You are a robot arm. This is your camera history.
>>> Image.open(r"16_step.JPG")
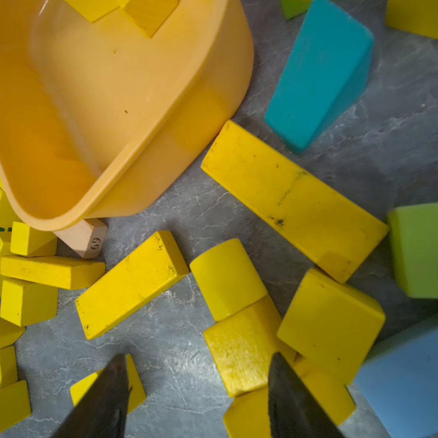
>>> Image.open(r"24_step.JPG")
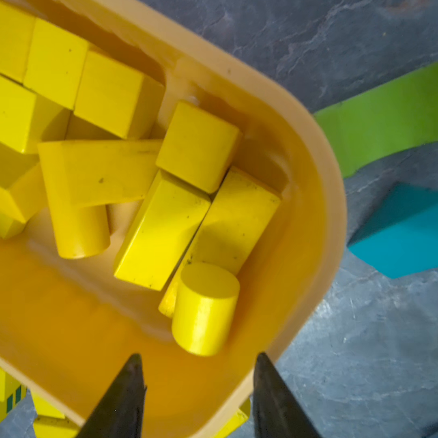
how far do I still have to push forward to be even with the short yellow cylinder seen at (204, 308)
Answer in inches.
1.2 in
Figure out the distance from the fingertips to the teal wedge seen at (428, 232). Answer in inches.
4.2 in
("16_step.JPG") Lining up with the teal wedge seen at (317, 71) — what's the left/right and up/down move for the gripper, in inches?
2.0 in right and 3.4 in up
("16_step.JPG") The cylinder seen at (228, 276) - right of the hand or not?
Yep
